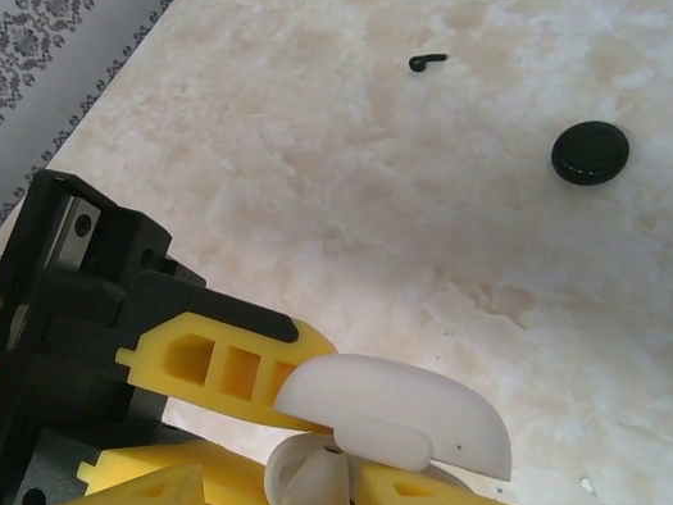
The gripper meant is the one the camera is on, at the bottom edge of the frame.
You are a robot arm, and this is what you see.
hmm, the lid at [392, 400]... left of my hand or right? To center on the lid at [392, 400], the arm must translate right.
